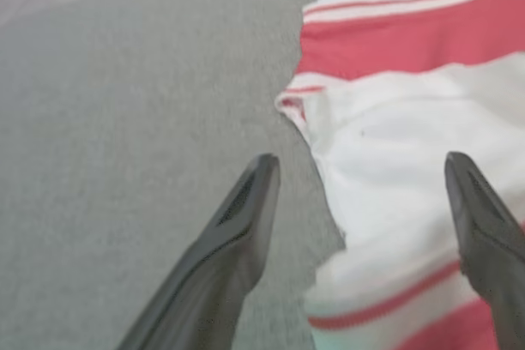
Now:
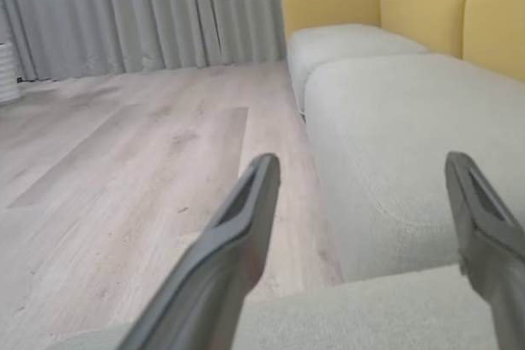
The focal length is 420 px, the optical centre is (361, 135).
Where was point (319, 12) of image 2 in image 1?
out of view
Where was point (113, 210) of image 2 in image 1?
out of view
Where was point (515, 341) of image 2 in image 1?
on the gripper
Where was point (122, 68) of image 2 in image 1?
out of view
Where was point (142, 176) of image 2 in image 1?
out of view
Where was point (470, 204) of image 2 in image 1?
on the gripper
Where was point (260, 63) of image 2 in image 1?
out of view
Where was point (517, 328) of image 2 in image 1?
on the gripper
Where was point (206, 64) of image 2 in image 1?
out of view
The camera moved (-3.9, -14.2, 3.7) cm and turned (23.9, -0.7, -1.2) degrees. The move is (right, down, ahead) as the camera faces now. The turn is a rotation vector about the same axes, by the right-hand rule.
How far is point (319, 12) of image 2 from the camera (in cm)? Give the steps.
Match in image 1: out of view, so can't triangulate
Estimated depth ≈ 269.3 cm
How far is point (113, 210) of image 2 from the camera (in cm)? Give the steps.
Match in image 1: out of view, so can't triangulate
Estimated depth ≈ 127.1 cm
